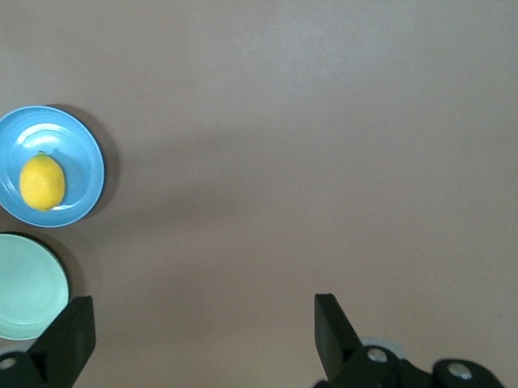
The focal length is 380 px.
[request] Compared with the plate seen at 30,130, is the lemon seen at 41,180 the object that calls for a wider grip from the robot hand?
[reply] no
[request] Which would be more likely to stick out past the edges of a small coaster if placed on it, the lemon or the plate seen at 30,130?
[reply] the plate
